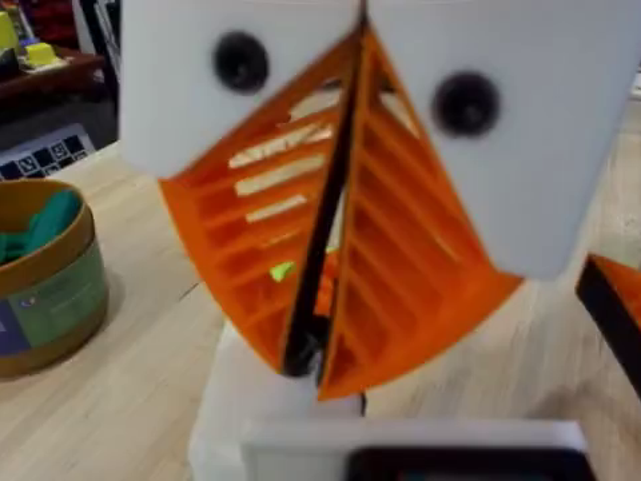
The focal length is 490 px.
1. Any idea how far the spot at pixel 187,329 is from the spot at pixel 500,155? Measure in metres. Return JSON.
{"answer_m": 0.373}
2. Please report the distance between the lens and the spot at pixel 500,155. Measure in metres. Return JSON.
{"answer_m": 0.067}
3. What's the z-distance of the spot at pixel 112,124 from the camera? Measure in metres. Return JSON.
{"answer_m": 3.307}
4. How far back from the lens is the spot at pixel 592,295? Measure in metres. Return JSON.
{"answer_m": 0.187}
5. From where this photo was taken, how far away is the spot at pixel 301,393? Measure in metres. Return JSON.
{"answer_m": 0.113}
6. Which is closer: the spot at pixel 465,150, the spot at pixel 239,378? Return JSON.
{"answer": "spot at pixel 465,150"}
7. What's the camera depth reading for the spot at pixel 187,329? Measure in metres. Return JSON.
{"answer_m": 0.405}
